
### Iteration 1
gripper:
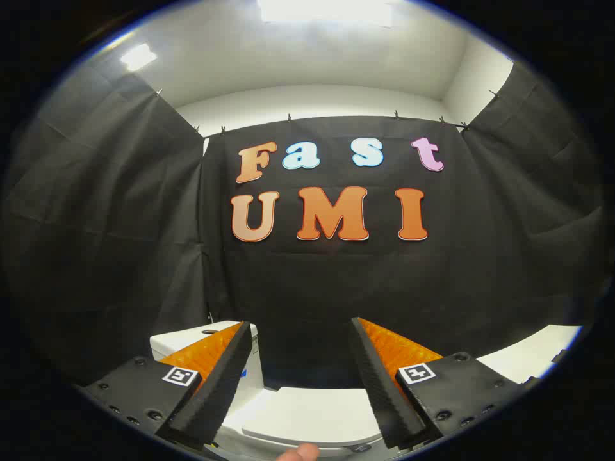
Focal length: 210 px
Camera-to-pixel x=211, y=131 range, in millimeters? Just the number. 1742

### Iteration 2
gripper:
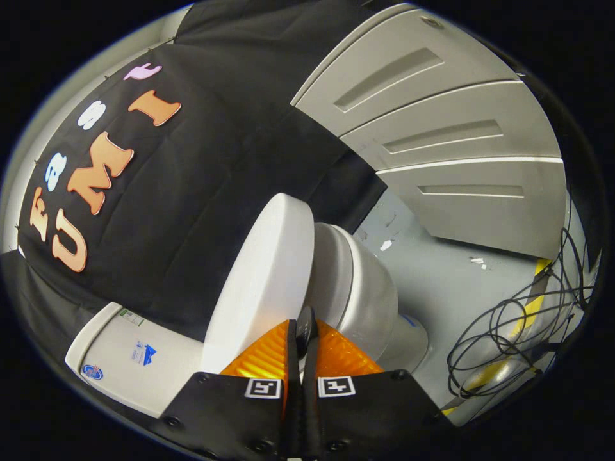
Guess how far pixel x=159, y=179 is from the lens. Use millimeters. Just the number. 725

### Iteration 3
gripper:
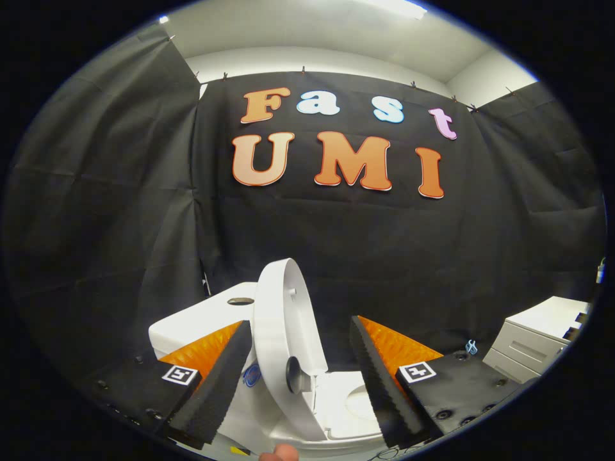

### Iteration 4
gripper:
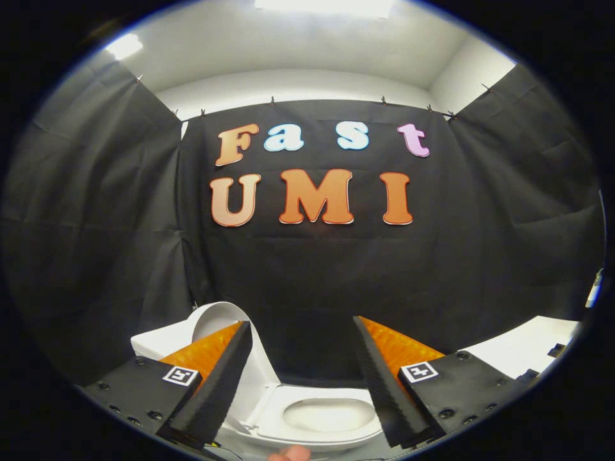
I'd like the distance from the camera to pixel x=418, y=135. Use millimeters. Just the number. 1141
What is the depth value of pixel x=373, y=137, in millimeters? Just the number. 1147

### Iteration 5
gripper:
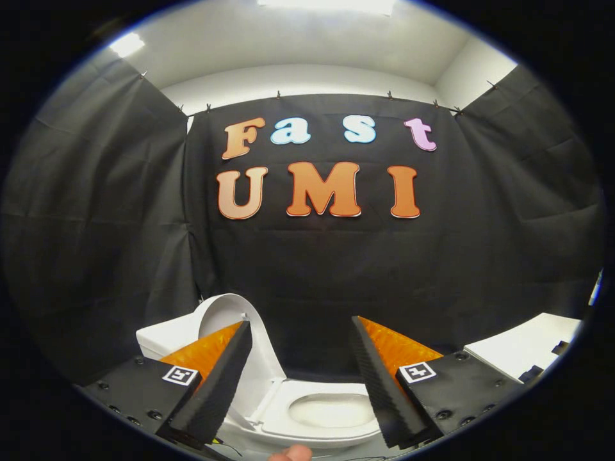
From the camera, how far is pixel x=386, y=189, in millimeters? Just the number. 1044
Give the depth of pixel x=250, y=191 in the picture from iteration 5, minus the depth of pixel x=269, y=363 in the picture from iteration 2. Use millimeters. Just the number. 1056
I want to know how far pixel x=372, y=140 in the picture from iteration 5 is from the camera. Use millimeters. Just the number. 1101
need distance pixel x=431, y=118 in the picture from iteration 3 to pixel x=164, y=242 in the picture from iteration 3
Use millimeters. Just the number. 1755
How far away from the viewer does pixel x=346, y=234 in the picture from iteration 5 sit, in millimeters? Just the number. 1029
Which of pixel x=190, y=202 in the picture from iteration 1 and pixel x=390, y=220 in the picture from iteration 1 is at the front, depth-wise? pixel x=390, y=220 in the picture from iteration 1
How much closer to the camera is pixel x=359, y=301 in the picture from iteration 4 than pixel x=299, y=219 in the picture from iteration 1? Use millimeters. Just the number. 173
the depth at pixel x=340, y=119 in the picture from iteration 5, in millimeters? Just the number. 1156
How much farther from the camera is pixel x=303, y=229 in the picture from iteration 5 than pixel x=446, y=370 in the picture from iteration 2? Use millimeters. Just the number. 771
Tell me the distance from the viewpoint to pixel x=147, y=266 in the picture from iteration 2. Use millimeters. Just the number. 766
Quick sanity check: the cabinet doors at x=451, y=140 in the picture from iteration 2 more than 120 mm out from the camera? Yes
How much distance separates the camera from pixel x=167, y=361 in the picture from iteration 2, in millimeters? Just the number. 293
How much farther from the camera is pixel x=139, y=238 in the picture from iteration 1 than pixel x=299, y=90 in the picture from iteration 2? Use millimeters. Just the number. 622
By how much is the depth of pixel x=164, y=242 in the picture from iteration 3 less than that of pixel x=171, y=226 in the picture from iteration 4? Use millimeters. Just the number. 299
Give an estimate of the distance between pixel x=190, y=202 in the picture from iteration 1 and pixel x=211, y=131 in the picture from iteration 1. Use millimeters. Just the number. 1036
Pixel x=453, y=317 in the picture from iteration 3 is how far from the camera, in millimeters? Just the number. 887
